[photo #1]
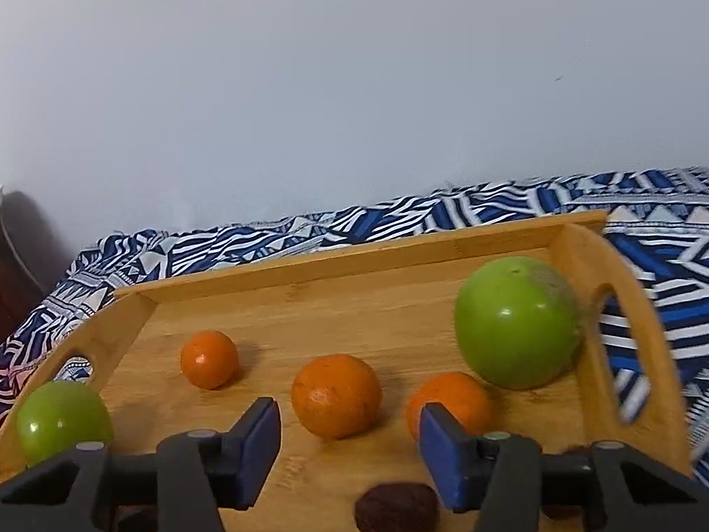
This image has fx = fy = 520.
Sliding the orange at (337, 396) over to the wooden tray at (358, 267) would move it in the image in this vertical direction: up.
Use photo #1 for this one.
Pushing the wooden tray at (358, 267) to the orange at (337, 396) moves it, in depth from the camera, closer
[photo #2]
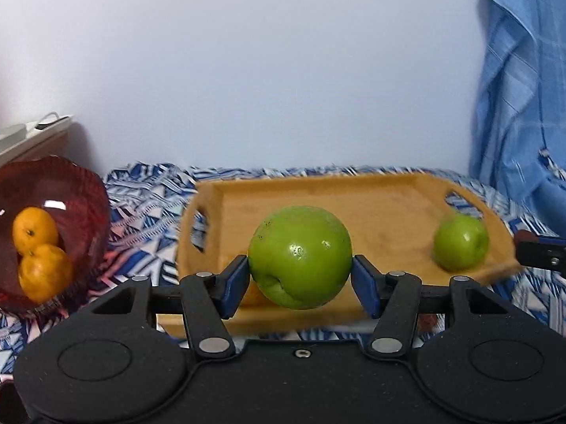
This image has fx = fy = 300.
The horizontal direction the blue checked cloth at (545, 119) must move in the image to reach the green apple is left.
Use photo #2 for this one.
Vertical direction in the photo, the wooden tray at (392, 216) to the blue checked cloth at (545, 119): up.
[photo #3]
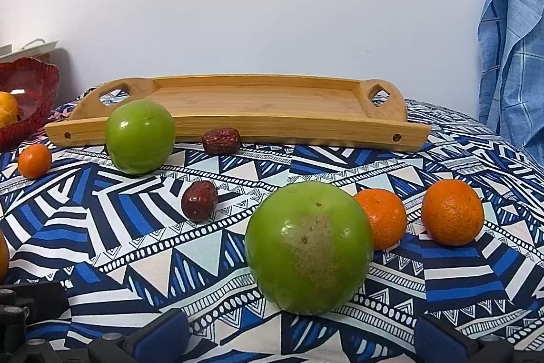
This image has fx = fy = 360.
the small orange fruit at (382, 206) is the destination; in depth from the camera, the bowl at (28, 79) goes closer
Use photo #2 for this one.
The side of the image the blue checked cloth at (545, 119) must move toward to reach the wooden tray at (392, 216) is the left.
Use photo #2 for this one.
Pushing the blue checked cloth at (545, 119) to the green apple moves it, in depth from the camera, closer
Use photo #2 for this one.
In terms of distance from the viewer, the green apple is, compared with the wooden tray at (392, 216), closer.
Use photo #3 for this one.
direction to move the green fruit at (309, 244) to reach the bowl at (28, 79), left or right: left
